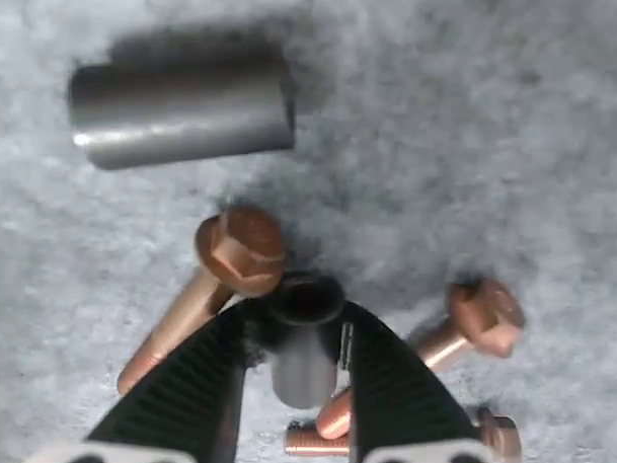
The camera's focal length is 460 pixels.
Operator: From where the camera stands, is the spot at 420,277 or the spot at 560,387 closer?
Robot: The spot at 420,277.
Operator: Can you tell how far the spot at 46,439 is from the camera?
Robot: Approx. 17.4 centimetres.
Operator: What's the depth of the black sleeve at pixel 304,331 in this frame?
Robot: Approx. 10.7 centimetres.
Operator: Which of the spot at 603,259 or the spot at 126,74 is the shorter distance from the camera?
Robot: The spot at 126,74.
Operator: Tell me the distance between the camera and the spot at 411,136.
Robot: Approx. 10.1 centimetres.
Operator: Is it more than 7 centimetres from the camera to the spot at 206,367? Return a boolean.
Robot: True
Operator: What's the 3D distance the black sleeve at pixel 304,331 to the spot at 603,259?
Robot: Approx. 7.7 centimetres.
